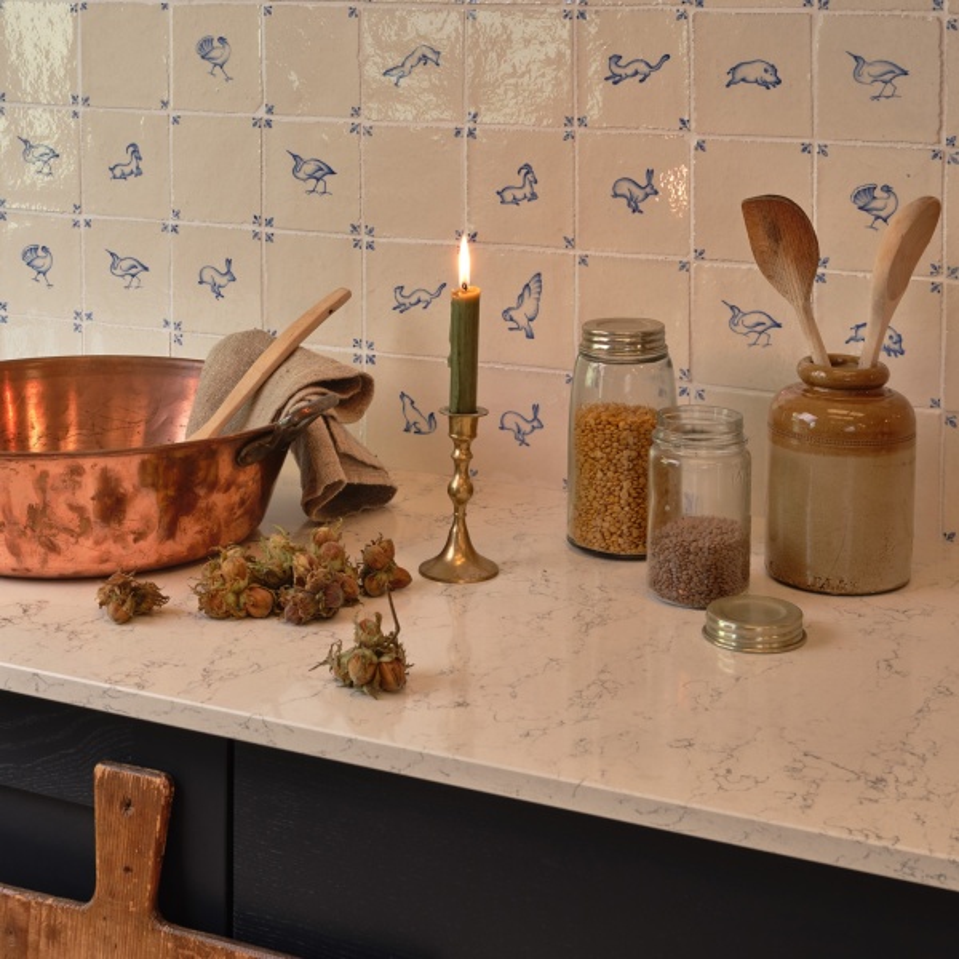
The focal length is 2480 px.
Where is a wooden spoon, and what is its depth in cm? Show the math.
Location: (787, 259)
Opposite edges: (764, 197), (825, 365)
Size in pixels = √((825 − 764)² + (365 − 197)²) = 179 px
Real size ≈ 14.9 cm
Depth = focal length × real size ÷ size in pixels = 2480 × 14.9 ÷ 179 = 206.4 cm
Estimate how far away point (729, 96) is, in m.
2.233
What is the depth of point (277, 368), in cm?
227.0
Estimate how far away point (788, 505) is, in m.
2.091
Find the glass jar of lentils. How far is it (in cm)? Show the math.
Location: (614, 432)
Opposite edges: (601, 553), (627, 320)
Size in pixels = √((627 − 601)² + (553 − 320)²) = 234 px
Real size ≈ 20.6 cm
Depth = focal length × real size ÷ size in pixels = 2480 × 20.6 ÷ 234 = 218.3 cm
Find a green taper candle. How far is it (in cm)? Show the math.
Location: (464, 339)
Opposite edges: (462, 411), (465, 238)
Size in pixels = √((465 − 462)² + (411 − 238)²) = 173 px
Real size ≈ 14.2 cm
Depth = focal length × real size ÷ size in pixels = 2480 × 14.2 ÷ 173 = 203.6 cm
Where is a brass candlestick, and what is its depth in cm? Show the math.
Location: (461, 496)
Opposite edges: (457, 582), (462, 413)
Size in pixels = √((462 − 457)² + (582 − 413)²) = 169 px
Real size ≈ 14.7 cm
Depth = focal length × real size ÷ size in pixels = 2480 × 14.7 ÷ 169 = 215.7 cm
